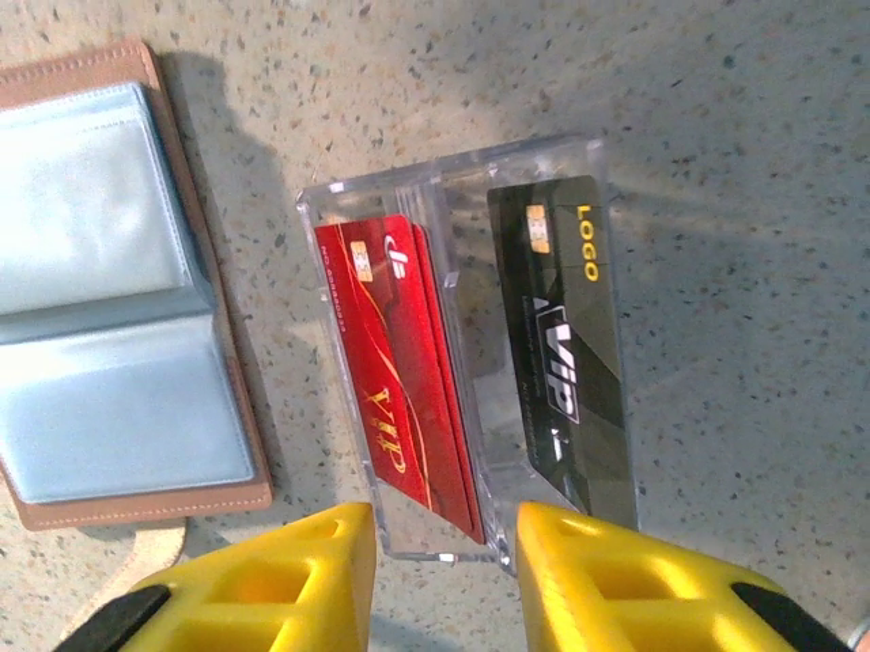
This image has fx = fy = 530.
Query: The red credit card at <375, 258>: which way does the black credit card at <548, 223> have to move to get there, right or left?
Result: left
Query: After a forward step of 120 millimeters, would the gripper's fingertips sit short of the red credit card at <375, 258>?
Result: Nope.
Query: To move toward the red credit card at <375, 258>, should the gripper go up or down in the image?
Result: up
